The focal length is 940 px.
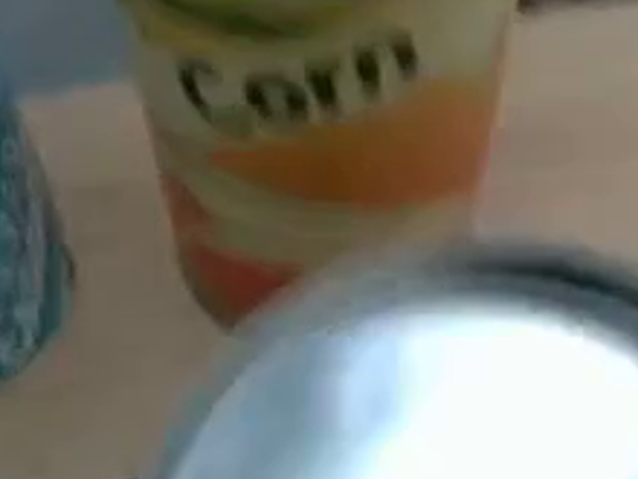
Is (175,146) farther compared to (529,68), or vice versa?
(529,68)

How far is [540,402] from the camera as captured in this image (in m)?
0.086

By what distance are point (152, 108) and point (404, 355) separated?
90 mm

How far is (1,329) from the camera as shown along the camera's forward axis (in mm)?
192

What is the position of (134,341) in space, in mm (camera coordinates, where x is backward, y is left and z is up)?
(-211, 40, -23)

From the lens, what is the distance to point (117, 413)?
20.1 centimetres

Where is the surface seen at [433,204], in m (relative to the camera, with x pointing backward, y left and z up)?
(-0.172, -0.021, 0.006)

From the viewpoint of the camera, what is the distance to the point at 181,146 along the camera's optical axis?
0.163 meters

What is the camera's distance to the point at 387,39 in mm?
134

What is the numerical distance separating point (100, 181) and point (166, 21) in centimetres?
10.6

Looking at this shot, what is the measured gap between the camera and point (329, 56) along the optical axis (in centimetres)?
13.5

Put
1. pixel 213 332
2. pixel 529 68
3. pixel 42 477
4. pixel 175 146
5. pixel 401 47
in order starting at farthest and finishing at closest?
1. pixel 529 68
2. pixel 213 332
3. pixel 42 477
4. pixel 175 146
5. pixel 401 47

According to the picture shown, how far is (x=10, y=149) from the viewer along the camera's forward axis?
178 mm

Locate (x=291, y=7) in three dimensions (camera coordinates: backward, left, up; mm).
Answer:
(-128, 3, 30)

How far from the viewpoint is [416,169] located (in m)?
0.160

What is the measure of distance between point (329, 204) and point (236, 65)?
33 millimetres

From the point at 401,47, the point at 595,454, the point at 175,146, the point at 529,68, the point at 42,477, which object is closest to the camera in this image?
the point at 595,454

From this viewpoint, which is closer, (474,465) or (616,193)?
(474,465)

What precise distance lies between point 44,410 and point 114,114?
0.085 m

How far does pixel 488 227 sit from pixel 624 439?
142mm

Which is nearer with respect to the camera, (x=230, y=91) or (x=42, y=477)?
(x=230, y=91)

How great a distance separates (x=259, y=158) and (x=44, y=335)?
0.258 ft

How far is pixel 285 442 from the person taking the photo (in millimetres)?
87
